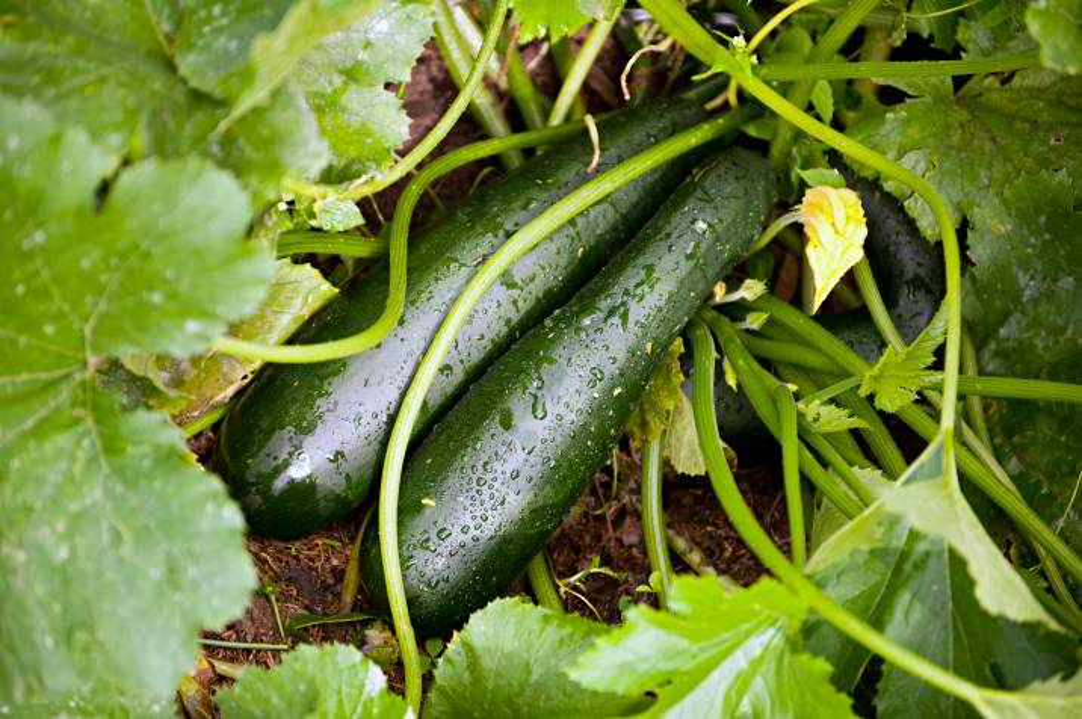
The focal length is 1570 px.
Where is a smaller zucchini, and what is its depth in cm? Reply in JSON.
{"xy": [561, 402], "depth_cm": 71.5}
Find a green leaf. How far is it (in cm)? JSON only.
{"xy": [983, 144], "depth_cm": 75.4}
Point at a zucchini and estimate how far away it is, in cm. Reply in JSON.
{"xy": [355, 399], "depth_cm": 71.3}
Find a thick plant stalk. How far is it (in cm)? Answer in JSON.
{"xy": [775, 556], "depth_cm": 62.3}
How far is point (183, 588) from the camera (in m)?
0.56
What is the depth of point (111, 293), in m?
0.56
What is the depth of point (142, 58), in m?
0.61
